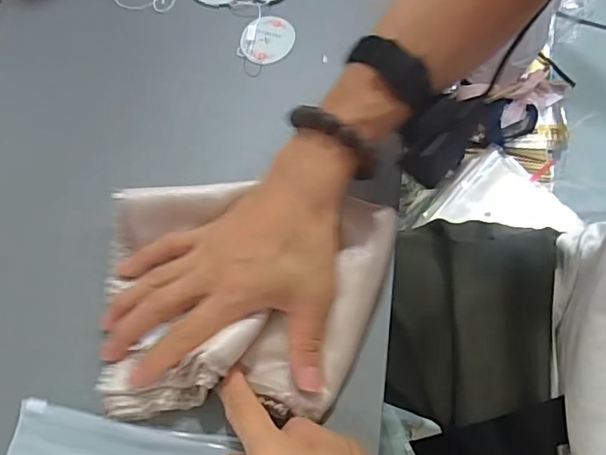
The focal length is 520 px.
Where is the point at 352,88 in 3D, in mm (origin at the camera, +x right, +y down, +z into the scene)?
(33, -91, 342)

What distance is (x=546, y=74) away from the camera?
1.27 meters

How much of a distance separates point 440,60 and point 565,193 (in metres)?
0.92

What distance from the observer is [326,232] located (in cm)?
33.7

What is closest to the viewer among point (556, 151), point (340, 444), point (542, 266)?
point (340, 444)

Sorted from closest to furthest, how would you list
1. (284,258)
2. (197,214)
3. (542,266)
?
1. (284,258)
2. (197,214)
3. (542,266)

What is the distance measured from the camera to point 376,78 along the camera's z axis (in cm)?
33.1

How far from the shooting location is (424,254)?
1.563 ft

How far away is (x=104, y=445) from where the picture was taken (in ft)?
1.08

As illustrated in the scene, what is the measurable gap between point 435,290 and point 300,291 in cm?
17.2

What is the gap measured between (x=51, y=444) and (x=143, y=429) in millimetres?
58

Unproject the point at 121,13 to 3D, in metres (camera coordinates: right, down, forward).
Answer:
(-0.175, -0.207, 0.500)

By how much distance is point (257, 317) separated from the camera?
0.34 meters

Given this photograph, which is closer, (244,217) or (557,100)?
(244,217)

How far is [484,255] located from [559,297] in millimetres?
70

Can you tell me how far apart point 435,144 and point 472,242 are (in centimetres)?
14.9

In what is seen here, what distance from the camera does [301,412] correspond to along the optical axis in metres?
0.33

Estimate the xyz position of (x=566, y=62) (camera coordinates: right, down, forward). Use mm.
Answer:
(636, -397, 1250)

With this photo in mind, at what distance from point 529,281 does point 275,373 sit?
0.26 metres

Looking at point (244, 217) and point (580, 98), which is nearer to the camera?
point (244, 217)

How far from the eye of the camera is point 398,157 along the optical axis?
368 millimetres

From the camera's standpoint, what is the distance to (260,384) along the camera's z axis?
33.3 centimetres

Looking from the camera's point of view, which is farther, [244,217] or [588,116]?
[588,116]
